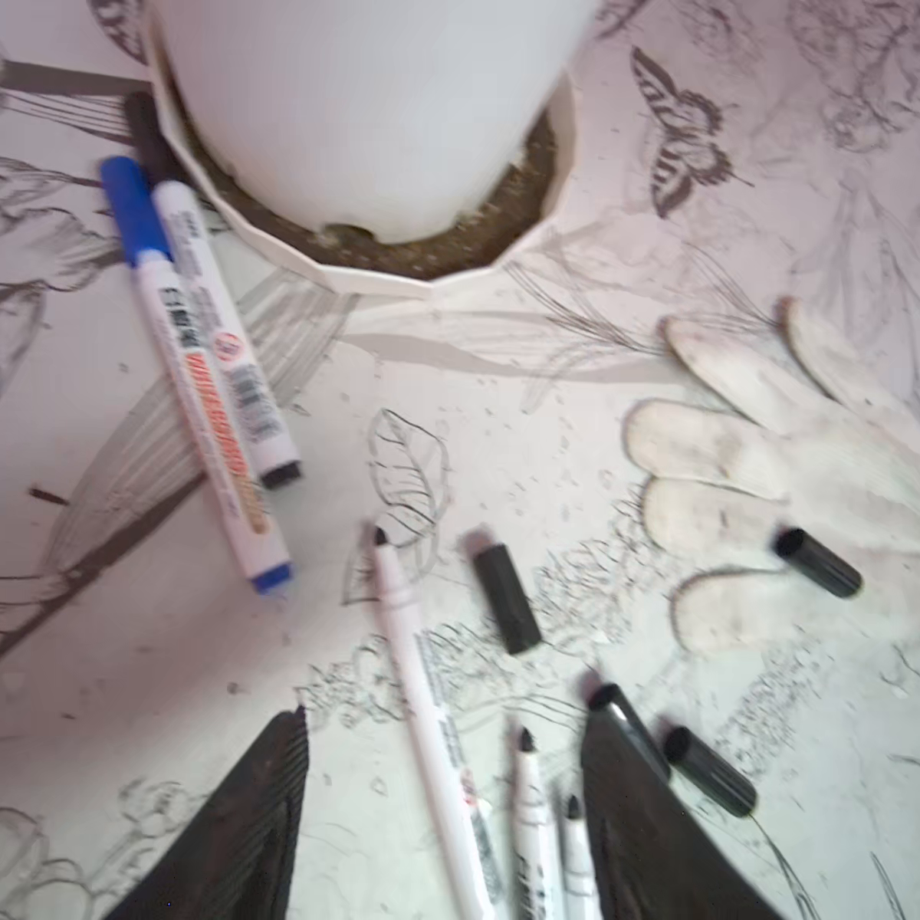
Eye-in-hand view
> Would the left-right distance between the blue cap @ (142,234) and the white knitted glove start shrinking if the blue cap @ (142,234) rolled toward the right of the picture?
Yes.
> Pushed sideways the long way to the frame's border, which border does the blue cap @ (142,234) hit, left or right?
Right.
